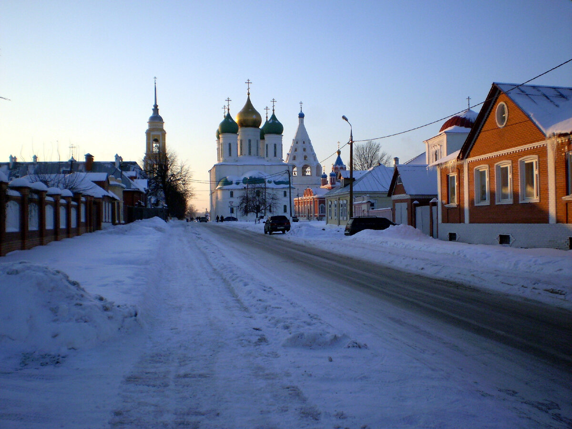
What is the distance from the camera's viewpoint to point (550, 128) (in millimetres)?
17562

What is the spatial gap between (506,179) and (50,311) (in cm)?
1988

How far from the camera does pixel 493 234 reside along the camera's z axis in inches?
825

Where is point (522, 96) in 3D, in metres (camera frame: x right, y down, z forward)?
(10.09, -5.04, 19.95)

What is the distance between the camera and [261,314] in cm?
777

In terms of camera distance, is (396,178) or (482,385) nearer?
(482,385)

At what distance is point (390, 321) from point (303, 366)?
2664 mm

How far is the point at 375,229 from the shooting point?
29922 millimetres

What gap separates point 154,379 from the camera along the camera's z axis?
4910mm

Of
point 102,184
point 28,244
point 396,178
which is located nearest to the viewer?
point 28,244

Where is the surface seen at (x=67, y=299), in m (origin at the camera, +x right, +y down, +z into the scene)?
(-2.99, 1.16, 6.39)

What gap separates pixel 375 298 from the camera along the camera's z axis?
375 inches

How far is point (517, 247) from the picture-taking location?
19.2m

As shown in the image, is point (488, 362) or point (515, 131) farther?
point (515, 131)

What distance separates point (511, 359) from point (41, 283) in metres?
6.14

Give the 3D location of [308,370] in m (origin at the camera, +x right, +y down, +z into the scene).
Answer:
(0.24, 1.71, 5.12)

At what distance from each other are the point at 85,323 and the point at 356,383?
3.58 metres

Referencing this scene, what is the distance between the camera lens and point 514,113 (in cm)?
1981

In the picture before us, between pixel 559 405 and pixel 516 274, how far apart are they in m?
8.53

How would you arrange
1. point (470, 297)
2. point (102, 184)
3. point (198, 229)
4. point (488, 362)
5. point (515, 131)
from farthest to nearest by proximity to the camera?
point (198, 229)
point (102, 184)
point (515, 131)
point (470, 297)
point (488, 362)

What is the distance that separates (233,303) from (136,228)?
2662 centimetres

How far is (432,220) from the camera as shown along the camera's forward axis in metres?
28.2

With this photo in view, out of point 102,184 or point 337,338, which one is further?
point 102,184
